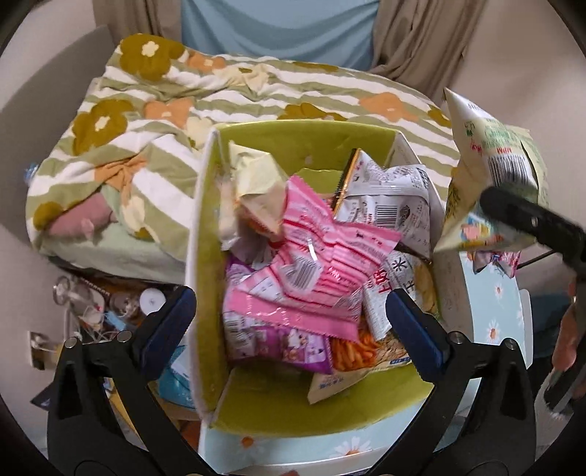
(1) how far behind the pink packet @ column 311, row 263, depth-wise, is the spot at column 340, row 351? [inches] Number only.
Solution: 1
(2) Range to the spot at column 234, row 255? [inches] Number only.
Solution: 10
(3) Estimate the distance that separates the pink packet @ column 311, row 263 and the green-lined storage box @ column 256, row 413. [inches] Number only.
Solution: 5
(4) Is the spot at column 267, row 67 further away from the camera than the green-lined storage box @ column 256, row 413? Return a boolean.
Solution: True
(5) Distance of the spot at column 267, row 67 relative to the spot at column 234, row 255? [inches] Number only.
Solution: 36
